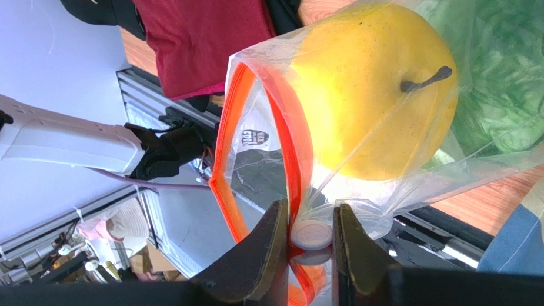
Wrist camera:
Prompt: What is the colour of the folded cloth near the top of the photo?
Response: Dark red

Prompt: checking depth order, the spot at (x=363, y=165) or the spot @ (x=311, y=235) nearer the camera?
Response: Between the spot at (x=363, y=165) and the spot @ (x=311, y=235), the one closer to the camera is the spot @ (x=311, y=235).

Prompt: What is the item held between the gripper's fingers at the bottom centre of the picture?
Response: It is a clear plastic bag with an orange edge around its opening.

Prompt: How far are the yellow fruit @ (x=374, y=91) and the spot @ (x=311, y=235) from each other? I need it in cm.
Response: The Euclidean distance from the yellow fruit @ (x=374, y=91) to the spot @ (x=311, y=235) measures 6.1 centimeters.

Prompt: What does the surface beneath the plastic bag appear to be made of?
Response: Light brown wood

